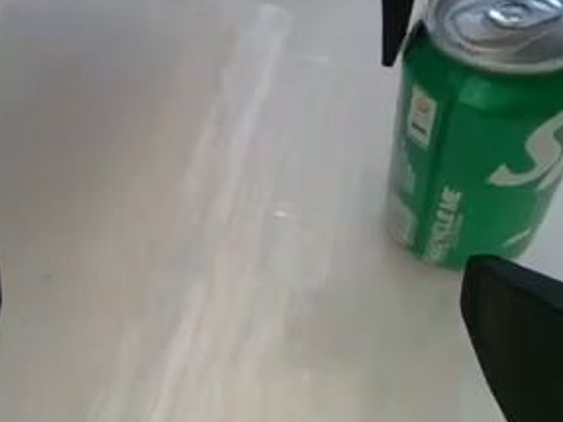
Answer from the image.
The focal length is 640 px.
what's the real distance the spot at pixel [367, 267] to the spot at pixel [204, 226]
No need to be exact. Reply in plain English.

~8 cm

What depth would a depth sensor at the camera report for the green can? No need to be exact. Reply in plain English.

Looks like 22 cm.

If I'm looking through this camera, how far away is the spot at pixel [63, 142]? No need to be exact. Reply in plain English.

It's roughly 36 cm from the lens.

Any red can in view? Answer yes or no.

No

